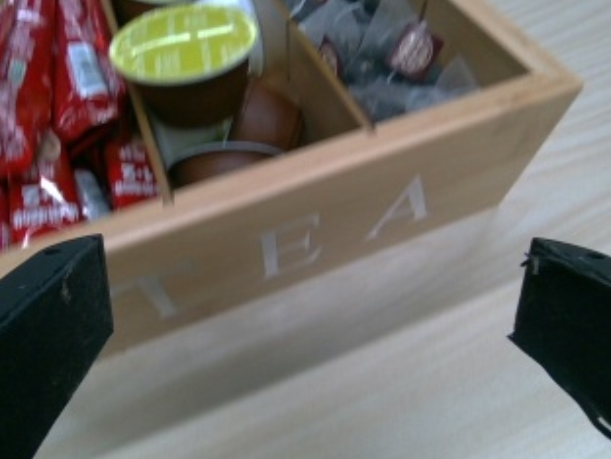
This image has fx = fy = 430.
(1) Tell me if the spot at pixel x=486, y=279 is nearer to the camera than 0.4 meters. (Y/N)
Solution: Y.
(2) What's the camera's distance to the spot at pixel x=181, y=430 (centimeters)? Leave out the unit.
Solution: 16.0
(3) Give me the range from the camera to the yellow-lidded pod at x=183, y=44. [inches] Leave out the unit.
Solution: 6.0
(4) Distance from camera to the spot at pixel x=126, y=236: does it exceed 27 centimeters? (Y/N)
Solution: N.
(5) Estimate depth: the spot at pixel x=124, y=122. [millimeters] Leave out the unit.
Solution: 173
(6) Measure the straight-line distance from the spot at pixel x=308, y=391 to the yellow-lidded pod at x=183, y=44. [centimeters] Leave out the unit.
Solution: 14.1
